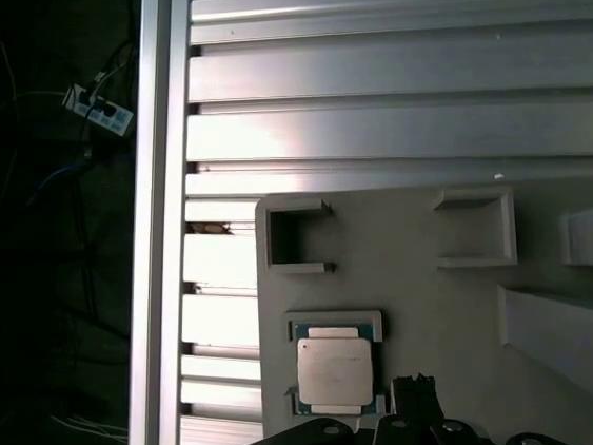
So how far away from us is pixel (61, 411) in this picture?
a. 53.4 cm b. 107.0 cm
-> b.
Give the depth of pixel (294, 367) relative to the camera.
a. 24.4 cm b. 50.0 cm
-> a.
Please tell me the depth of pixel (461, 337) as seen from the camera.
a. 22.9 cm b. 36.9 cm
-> a.
